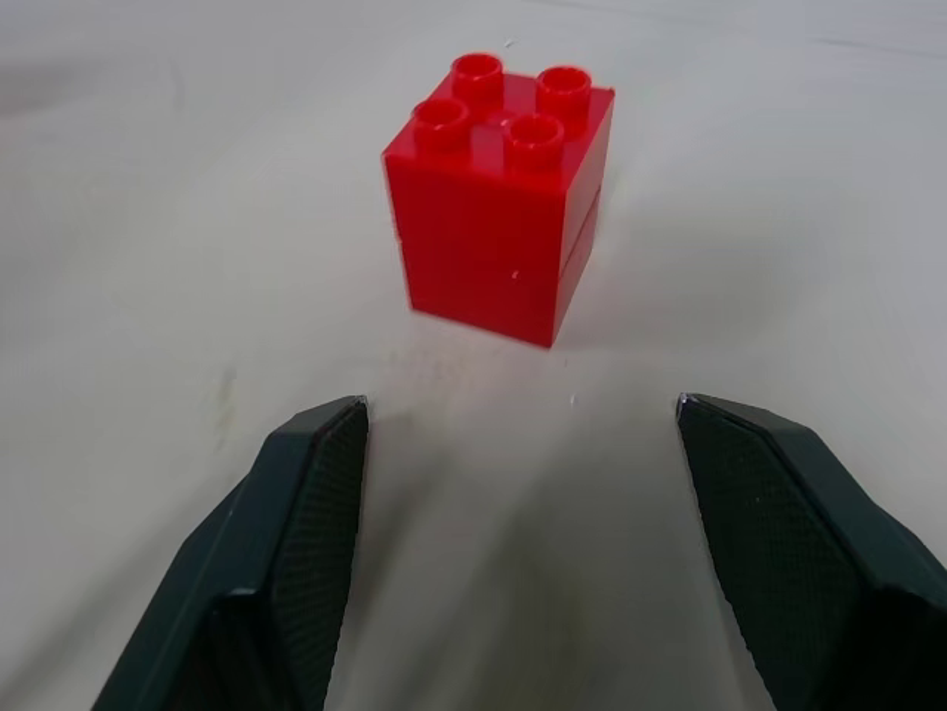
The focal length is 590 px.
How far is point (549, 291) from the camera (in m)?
0.104
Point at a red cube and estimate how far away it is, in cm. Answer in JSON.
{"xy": [502, 215], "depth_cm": 9.5}
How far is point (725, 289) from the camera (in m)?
0.120
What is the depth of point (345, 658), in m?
0.083
